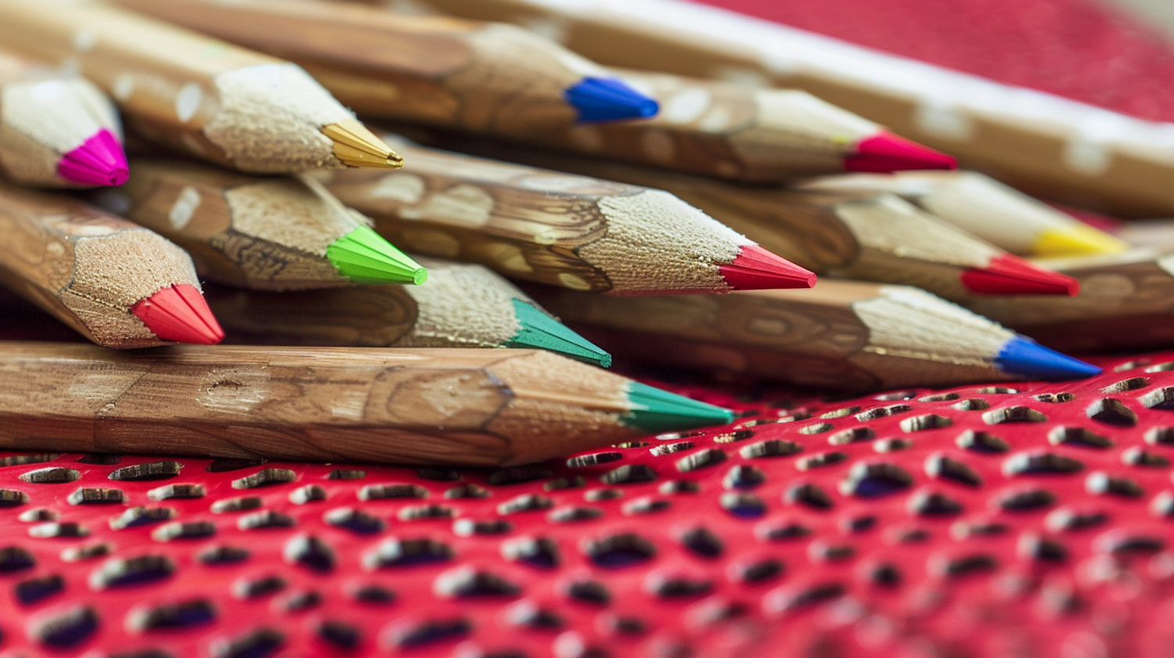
The distance of the natural wood pencil @ 816,336 from the red pencil tip @ 894,156 is about nineteen millimetres.
The width across the colored pencil @ 830,230 works out to eight millimetres.
The natural wood pencil @ 816,336 measures ten millimetres across.
